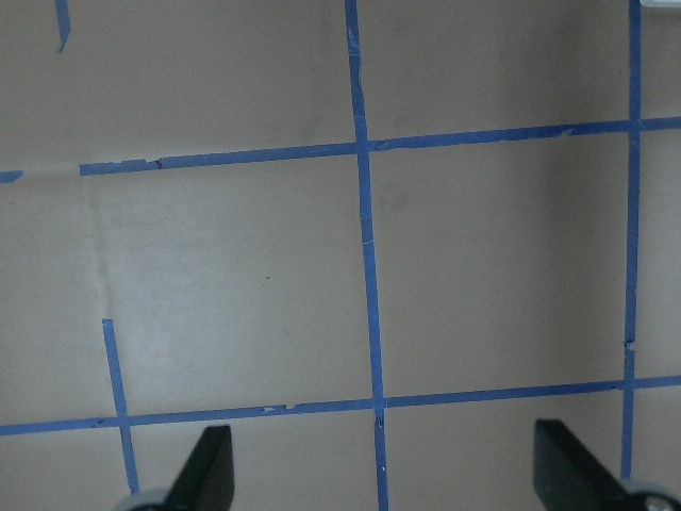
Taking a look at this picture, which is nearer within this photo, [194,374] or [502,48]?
[502,48]

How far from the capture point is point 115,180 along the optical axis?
440 millimetres

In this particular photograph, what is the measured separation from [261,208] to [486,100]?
0.219m

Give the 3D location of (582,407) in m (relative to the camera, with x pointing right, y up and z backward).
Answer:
(0.232, -0.147, -0.478)

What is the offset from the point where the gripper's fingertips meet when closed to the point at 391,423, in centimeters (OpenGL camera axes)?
(3.5, -10.5, -32.0)

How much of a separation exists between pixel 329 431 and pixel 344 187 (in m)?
0.236

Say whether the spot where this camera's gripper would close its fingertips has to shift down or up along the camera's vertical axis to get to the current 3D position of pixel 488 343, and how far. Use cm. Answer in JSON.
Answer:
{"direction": "down", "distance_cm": 2.5}

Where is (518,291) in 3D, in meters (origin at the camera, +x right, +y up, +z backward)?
(0.163, -0.033, -0.458)

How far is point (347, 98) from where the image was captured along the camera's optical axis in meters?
0.429

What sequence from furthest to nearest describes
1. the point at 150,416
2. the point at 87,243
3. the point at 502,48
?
the point at 150,416 > the point at 87,243 > the point at 502,48

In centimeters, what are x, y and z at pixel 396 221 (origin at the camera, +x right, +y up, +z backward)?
(4.8, 3.0, -44.7)

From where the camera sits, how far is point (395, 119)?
43.2 cm

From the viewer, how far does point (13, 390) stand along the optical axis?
474 mm

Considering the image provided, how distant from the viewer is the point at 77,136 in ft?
1.423

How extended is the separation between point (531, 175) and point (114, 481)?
1.630 feet

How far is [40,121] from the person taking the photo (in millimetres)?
432

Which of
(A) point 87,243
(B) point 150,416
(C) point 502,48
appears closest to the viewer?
(C) point 502,48

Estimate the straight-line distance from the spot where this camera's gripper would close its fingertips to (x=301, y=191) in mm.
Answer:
309

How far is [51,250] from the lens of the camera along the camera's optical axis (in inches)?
17.76

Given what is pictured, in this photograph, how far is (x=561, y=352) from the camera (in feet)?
1.537

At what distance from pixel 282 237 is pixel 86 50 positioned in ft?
0.756

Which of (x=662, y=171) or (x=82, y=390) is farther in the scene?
(x=82, y=390)

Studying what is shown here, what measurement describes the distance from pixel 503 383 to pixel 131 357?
0.355 meters

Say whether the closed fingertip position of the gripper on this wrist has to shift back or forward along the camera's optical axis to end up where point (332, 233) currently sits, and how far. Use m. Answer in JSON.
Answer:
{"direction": "forward", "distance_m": 0.289}

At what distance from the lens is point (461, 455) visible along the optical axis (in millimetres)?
486

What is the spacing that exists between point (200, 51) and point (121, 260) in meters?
0.198
